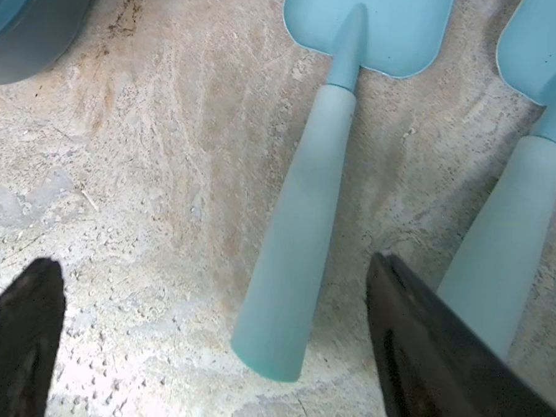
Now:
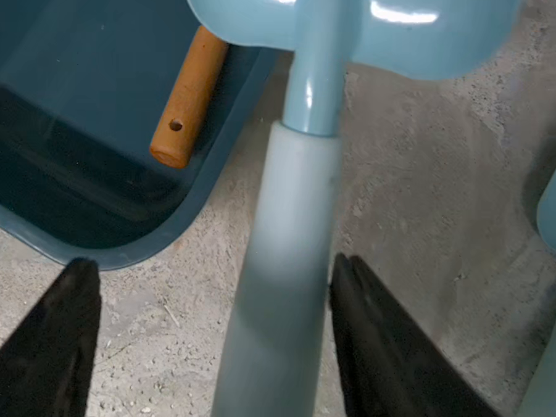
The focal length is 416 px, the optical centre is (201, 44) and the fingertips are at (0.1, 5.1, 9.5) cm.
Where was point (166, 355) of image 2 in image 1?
[84, 241]
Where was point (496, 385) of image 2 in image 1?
[447, 239]
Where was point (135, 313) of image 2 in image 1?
[49, 201]
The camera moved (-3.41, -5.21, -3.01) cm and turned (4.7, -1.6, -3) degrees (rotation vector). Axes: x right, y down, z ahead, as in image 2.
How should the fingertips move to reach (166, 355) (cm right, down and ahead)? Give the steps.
Match in image 1: (84, 241)
Lens distortion: small
Without the rotation = (84, 241) rotated by (-4.7, 1.6, 3) degrees = (80, 276)
Shift in x = 80 - 166 = -86 px
Pixels from centre = 80 - 201 = -121 px
Depth = (focal length · move right - pixels from centre · move ahead) / shift = (416 · (-3.41) - (-121) · (-3.01)) / (-86) = (-1418.56 - 364.21) / (-86) = -1782.77 / (-86) = 20.7 cm
Right of the camera ≈ -1.7 cm
Down from the camera ≈ 14.4 cm
From the fingertips = (right, down, depth) - fingertips = (-1.7, 14.4, 20.7) - (0.1, 5.1, 9.5) = (-1.8, 9.3, 11.2) cm
Would closing now pinch that exact spot? no
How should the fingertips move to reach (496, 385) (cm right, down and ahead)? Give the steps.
Match in image 1: (447, 239)
Lens distortion: small, but non-square pixels can throw off triangulation
Depth by eye ≈ 18.8 cm
Right of the camera ≈ 13.3 cm
Down from the camera ≈ 14.4 cm
From the fingertips = (right, down, depth) - fingertips = (13.3, 14.4, 18.8) - (0.1, 5.1, 9.5) = (13.2, 9.3, 9.3) cm
Would closing now pinch that exact spot? no
